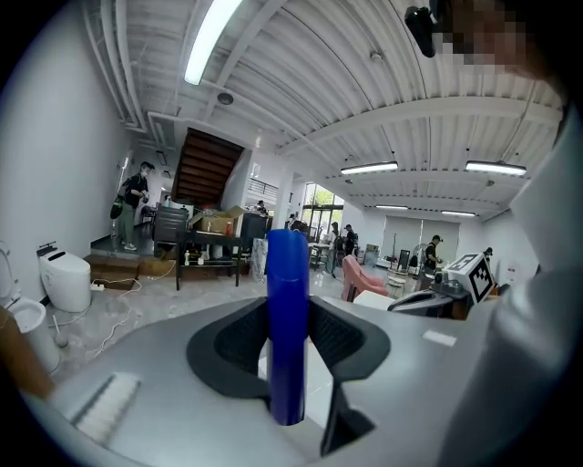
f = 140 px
what depth is the point at (205, 212) at
Report lengths in meters. 2.29
Distance of the point at (383, 209) from the lens? Report lengths in meters. 5.07
Of the two, the point at (323, 133) and the point at (185, 172), which is closest to the camera? point at (323, 133)
Can you tell how far the point at (183, 203) is from the camera? Report lengths in meters. 2.49
In this photo, does the point at (373, 240) lie less than 7.2 m from the point the shot was taken from? Return a boolean. true
Report the depth value at the point at (205, 223). Report lengths in meters. 2.09
For the log: distance between the point at (183, 203) and the point at (323, 133)? Report lengths in meters. 3.05
